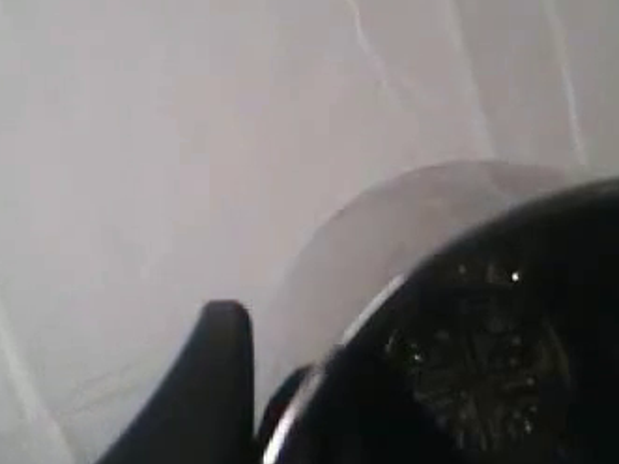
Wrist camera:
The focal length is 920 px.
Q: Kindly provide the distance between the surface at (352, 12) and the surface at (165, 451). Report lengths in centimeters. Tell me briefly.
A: Around 33.2 cm.
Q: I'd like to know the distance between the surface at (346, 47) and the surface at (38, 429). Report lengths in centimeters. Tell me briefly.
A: It's about 27.6 cm.
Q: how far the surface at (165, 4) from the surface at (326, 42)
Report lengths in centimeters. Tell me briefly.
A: That's roughly 7.3 cm.
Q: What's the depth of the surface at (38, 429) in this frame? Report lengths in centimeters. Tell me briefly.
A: That's 51.7 cm.
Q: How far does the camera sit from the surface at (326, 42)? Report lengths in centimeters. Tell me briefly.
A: The camera is 40.1 cm from the surface at (326, 42).
